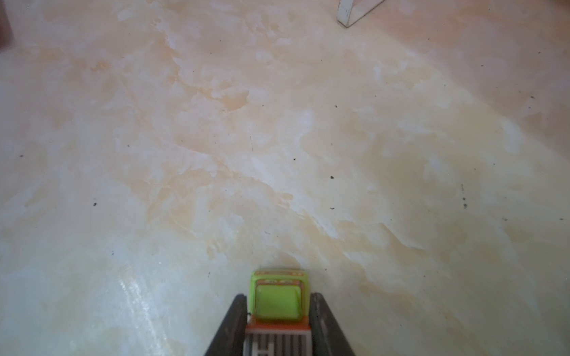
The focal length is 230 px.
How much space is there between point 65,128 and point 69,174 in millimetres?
37

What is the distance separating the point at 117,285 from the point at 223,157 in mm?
91

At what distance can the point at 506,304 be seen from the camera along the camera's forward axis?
0.124 m

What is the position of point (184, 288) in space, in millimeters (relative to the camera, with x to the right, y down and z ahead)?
(-56, 57, 122)

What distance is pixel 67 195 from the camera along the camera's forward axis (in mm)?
139

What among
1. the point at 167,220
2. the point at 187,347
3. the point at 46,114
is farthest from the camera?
the point at 46,114

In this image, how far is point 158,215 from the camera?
13.6 cm

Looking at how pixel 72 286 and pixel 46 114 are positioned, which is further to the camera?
pixel 46 114

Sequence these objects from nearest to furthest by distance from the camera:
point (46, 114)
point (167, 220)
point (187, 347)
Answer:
point (187, 347)
point (167, 220)
point (46, 114)

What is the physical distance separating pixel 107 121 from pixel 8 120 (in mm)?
74

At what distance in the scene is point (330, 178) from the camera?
0.146m

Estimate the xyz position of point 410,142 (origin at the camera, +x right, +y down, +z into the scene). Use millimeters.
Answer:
(84, -22, 156)

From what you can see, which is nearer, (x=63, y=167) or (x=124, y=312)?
(x=124, y=312)

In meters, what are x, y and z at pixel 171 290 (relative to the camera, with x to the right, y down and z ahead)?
(-0.062, 0.058, 0.122)

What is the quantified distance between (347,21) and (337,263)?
0.174 meters

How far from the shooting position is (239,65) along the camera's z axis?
0.177 metres

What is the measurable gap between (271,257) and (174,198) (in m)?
0.069

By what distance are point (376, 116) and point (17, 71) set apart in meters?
0.280

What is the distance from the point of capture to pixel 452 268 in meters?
0.130

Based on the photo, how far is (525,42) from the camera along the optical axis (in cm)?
18.8

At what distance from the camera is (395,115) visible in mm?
163

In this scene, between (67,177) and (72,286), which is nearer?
(72,286)

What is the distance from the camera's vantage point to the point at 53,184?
14.1 cm
